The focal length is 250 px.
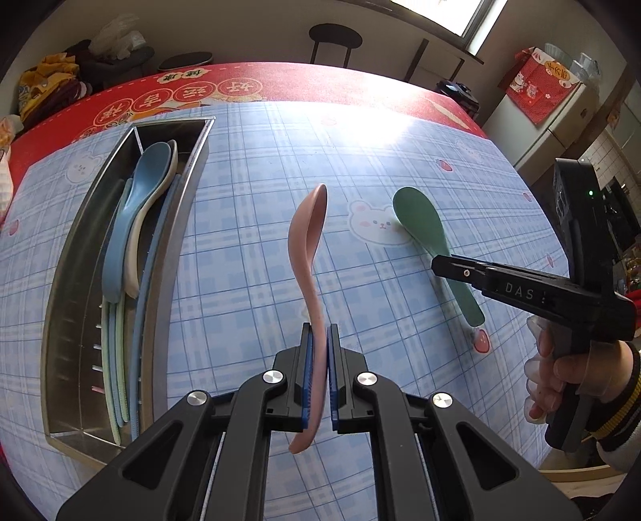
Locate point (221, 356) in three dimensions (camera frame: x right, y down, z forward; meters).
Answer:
(-0.063, 0.058, 0.144)

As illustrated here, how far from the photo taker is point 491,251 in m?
0.252

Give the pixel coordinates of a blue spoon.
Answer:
(132, 208)

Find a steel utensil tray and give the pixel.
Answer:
(72,320)

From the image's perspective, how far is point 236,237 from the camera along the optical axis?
0.184 meters

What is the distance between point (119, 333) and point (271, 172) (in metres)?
0.191

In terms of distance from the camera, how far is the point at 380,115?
0.334m

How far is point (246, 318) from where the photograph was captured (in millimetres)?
159

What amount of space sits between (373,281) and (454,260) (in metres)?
0.073

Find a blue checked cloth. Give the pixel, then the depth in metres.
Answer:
(248,280), 0.171 metres

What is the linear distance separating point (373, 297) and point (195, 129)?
223 millimetres

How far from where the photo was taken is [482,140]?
429 millimetres

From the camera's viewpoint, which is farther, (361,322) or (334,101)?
(334,101)

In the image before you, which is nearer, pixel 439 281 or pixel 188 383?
pixel 188 383

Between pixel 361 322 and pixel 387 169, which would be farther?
pixel 387 169

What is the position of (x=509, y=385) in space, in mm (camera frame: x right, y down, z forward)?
(199, 124, 177)

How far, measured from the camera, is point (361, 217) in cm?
22.1

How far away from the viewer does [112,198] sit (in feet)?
0.518

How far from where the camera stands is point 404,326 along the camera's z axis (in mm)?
183

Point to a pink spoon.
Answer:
[307, 232]

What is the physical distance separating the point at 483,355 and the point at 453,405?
0.175m

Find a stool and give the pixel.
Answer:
(334, 40)
